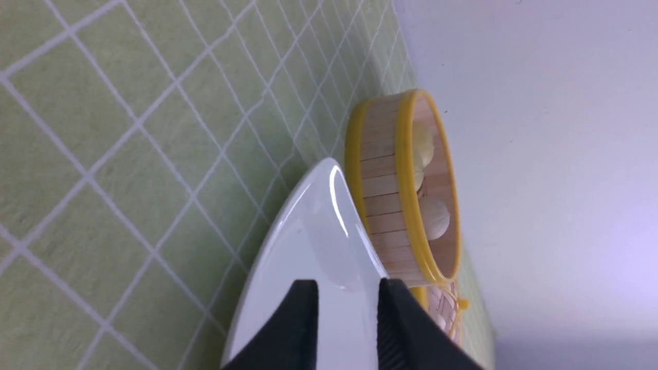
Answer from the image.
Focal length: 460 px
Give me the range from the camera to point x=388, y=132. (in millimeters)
437 millimetres
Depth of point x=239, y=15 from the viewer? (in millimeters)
292 millimetres
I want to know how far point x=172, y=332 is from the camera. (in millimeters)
202 millimetres
